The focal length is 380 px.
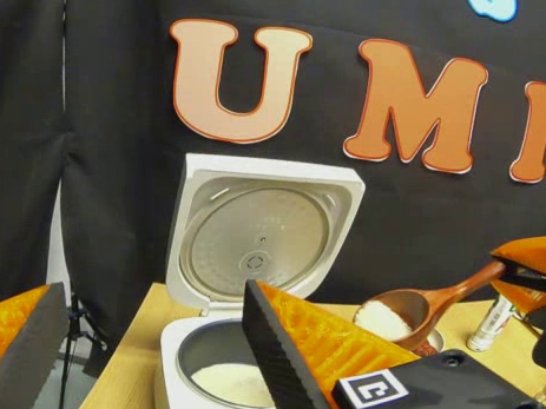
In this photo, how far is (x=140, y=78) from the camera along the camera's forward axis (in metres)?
0.848

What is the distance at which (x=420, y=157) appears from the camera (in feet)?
2.907

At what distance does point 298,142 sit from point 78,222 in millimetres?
632

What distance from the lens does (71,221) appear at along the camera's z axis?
92.7 cm

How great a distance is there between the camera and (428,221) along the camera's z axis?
3.046 ft

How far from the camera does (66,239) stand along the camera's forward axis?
941 millimetres

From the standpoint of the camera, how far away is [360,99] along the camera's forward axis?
0.846 m

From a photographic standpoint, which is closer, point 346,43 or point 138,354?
point 138,354

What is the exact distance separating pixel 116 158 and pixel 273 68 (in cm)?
47.4

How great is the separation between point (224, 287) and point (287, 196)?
180 millimetres

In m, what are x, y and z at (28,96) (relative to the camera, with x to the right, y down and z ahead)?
(-0.531, -0.263, 0.668)

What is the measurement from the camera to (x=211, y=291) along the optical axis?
1.740 feet

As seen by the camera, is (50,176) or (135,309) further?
(135,309)

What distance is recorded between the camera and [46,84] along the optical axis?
73.3cm

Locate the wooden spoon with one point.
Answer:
(420, 307)

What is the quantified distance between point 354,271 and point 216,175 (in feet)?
2.132

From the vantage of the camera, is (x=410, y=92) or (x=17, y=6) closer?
(x=17, y=6)

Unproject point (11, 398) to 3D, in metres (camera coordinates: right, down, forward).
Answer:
(-0.065, 0.069, 0.076)
